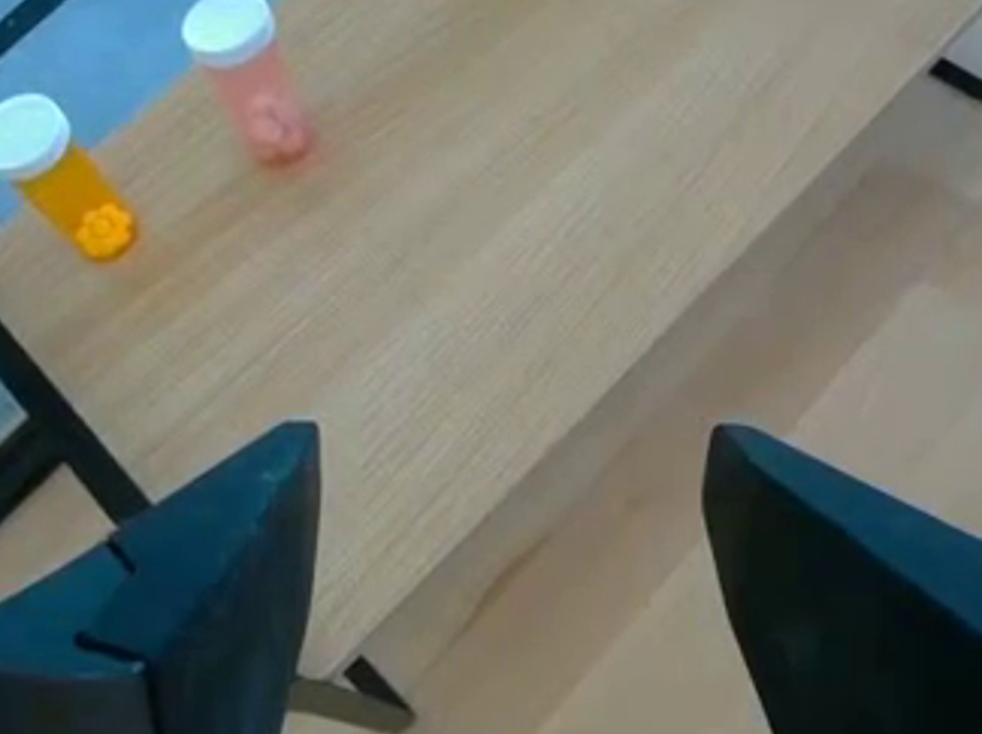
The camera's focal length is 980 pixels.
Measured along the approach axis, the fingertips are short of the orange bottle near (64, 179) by 19.9 centimetres.
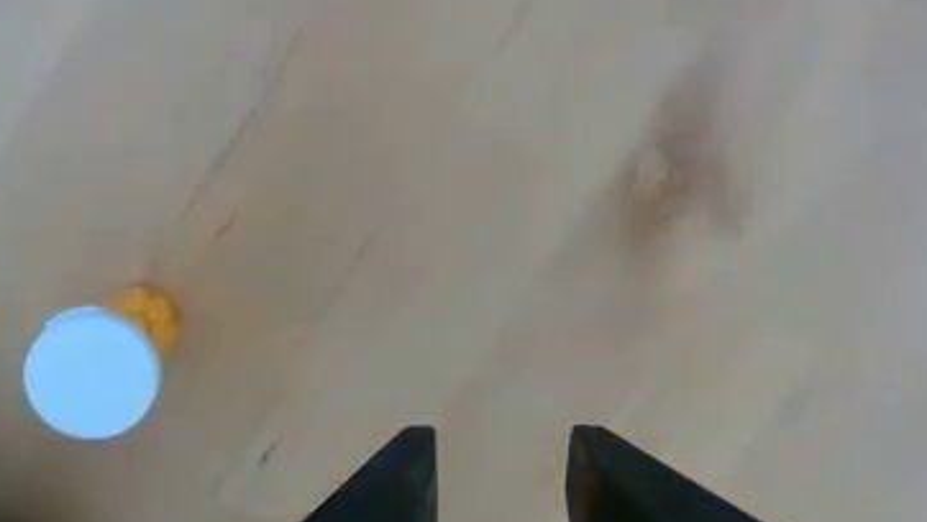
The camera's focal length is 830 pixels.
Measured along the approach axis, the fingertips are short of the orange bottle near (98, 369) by 6.1 centimetres.
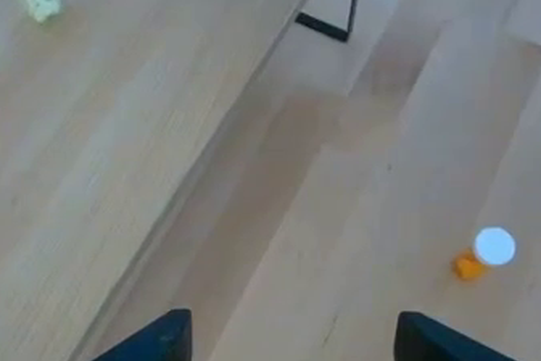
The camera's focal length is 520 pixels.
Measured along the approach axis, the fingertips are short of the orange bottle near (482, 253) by 23.7 centimetres.
